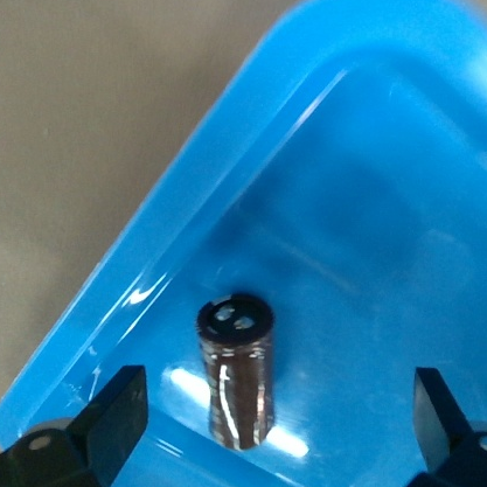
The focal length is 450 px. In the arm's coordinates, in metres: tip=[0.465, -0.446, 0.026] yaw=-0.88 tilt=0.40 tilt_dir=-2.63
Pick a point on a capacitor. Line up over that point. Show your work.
Capacitor: pixel (237, 369)
Spot straight below the gripper: (287, 342)
Error right in the picture ≈ -0.014 m
Error up in the picture ≈ 0.009 m (as if seen from straight overhead; perspective puts the point's pixel below the landing spot)
Picture right, in the arm's axes = (cos(yaw), sin(yaw)) = (cos(-0.88), sin(-0.88)) = (0.637, -0.771)
Picture up, in the arm's axes = (-sin(yaw), cos(yaw)) = (0.771, 0.637)
Move = error right × picture right + error up × picture up = -0.014 × (0.637, -0.771) + 0.009 × (0.771, 0.637) = (-0.002, 0.017) m
New position = tip + move = (0.465, -0.446) + (-0.002, 0.017) = (0.463, -0.429) m
Length of the move = √((-0.002)² + 0.017²) = 0.017 m
Lined up before moving (within 0.02 m)? 0.017 < 0.02, so yes
